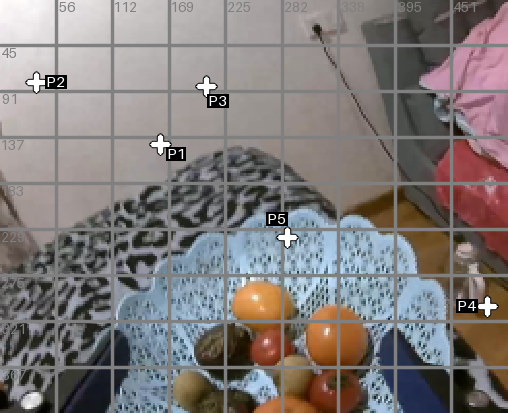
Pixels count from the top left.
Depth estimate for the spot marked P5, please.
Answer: 24.2 cm
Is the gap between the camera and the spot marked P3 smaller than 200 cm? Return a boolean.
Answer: True
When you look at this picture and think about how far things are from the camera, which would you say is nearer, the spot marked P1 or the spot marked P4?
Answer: The spot marked P4
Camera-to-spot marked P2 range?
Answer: 100.9 cm
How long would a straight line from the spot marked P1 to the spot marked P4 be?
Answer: 133.5 cm
